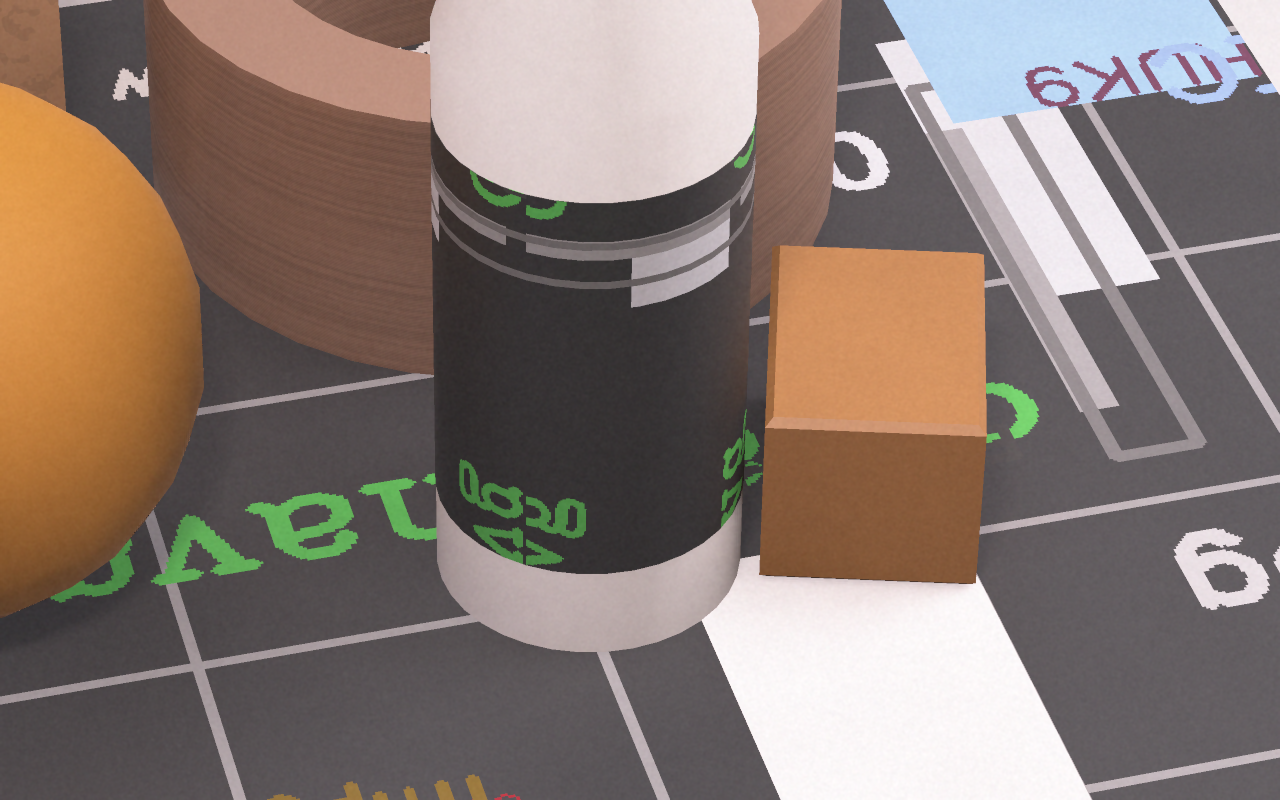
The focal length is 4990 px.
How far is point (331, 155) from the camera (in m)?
0.753
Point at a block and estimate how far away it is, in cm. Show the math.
Pixel: (874, 415)
Endpoints: (869, 579), (883, 249)
Span in the image = √((883 - 869)² + (579 - 249)²) = 330 px
True span ≈ 5.1 cm
Distance from the camera = focal length · true span / span in the image = 4990 · 5.1 / 330 = 77.1 cm
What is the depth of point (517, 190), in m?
0.675
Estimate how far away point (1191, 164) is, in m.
0.820
